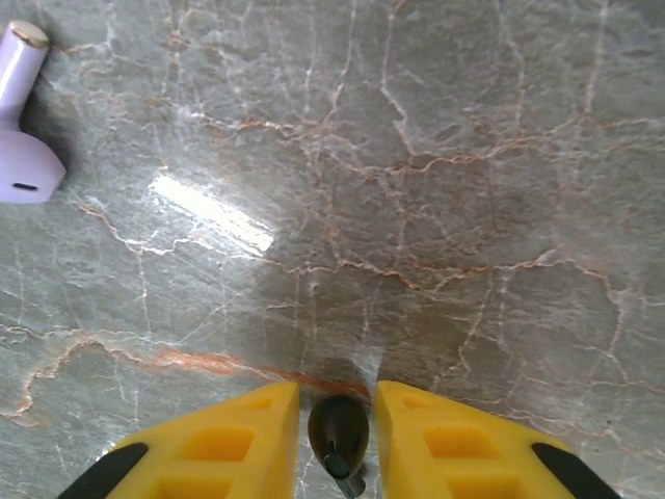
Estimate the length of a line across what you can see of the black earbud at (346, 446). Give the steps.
Real size ~ 1.2 cm
Endpoints: (311, 446), (367, 446)
Apparent size = 367 - 311 = 56 px
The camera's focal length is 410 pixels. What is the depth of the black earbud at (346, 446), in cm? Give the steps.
Distance from the camera = focal length * real size / apparent size = 410 * 1.2 / 56 = 8.8 cm
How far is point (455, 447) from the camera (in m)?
0.071
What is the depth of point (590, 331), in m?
0.077
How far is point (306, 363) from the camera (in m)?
0.092
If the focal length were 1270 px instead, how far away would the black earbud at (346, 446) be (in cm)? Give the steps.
Distance from the camera = focal length * real size / apparent size = 1270 * 1.2 / 56 = 27.2 cm
